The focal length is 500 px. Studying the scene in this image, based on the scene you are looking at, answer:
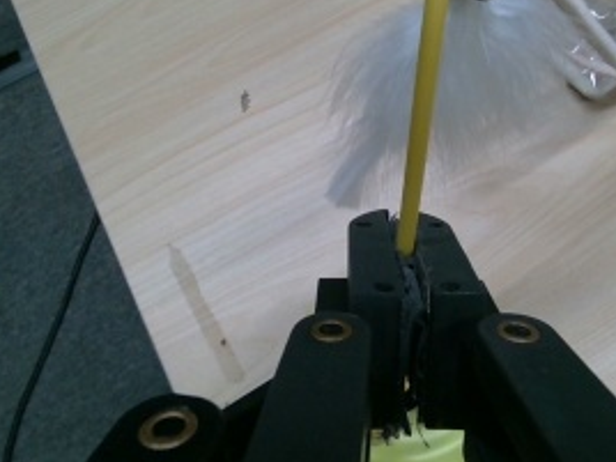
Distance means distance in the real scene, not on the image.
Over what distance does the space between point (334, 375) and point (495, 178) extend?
24.5 centimetres

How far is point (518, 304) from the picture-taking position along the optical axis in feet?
0.84

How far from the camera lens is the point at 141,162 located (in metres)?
0.32

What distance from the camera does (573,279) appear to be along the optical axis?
255mm

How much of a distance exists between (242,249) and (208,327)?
0.156 feet

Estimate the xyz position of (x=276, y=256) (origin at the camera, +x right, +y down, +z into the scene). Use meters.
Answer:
(-0.017, 0.014, 0.288)

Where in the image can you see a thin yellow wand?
(421, 113)

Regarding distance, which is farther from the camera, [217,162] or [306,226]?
[217,162]

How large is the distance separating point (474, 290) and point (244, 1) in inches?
13.02

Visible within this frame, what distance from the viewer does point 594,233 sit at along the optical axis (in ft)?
0.85

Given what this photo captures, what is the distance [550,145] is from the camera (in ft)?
0.92

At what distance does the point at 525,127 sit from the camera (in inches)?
11.32

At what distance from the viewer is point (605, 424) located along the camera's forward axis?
52mm

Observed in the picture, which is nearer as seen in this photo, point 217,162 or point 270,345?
point 270,345

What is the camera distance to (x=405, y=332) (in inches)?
3.51

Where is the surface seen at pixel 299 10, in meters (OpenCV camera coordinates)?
(-0.005, -0.153, 0.345)

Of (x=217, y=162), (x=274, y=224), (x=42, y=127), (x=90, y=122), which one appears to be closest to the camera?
(x=274, y=224)

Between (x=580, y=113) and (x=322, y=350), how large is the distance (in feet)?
0.93
